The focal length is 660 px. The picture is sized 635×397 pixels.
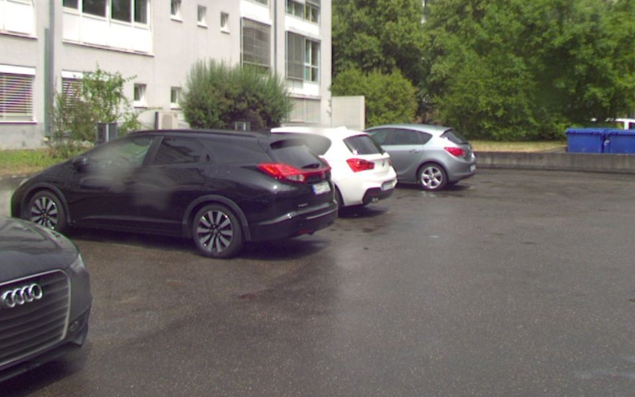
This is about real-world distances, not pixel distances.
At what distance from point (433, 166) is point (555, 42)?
1390 centimetres

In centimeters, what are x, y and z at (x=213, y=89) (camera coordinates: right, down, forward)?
(-287, -292, 1805)

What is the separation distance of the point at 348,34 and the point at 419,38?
190 inches

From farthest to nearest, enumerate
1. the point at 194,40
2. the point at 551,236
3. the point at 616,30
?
the point at 616,30
the point at 194,40
the point at 551,236

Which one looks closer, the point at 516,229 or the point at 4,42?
the point at 516,229

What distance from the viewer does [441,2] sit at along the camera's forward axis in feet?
146

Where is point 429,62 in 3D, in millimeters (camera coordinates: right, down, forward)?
(7750, -9201, 45984)

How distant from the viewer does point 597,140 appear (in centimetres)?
2282

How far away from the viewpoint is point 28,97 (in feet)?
55.7

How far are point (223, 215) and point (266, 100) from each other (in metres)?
11.5

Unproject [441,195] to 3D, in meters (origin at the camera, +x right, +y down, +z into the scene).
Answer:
(2.77, -0.08, 15.19)

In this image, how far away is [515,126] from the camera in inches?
1120

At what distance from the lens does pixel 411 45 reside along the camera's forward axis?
140 ft

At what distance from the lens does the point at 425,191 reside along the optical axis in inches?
606

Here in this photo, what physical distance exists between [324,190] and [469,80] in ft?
71.0

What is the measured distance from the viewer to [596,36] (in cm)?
2699

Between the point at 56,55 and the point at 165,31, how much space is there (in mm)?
5211

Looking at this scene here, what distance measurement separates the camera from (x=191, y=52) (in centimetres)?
2369

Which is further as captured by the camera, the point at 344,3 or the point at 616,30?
the point at 344,3

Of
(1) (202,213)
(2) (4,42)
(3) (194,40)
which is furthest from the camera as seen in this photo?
(3) (194,40)

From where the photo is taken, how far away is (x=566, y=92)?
26.8 meters

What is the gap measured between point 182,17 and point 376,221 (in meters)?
15.2

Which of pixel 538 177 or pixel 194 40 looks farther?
pixel 194 40
